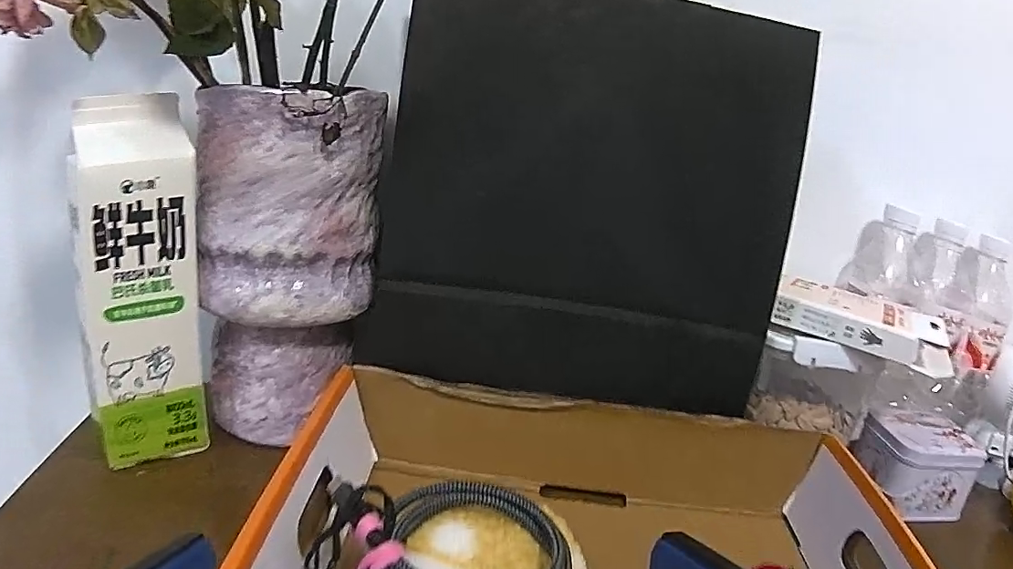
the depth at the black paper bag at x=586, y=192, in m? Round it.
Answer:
about 0.39 meters
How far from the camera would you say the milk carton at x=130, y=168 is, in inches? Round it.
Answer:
about 14 inches
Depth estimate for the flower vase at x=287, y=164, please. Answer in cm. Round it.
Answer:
about 38 centimeters
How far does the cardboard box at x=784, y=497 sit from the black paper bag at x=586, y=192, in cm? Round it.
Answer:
about 25 centimeters
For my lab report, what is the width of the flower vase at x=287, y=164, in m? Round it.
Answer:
about 0.11 meters
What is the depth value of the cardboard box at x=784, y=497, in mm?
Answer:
about 424 millimeters
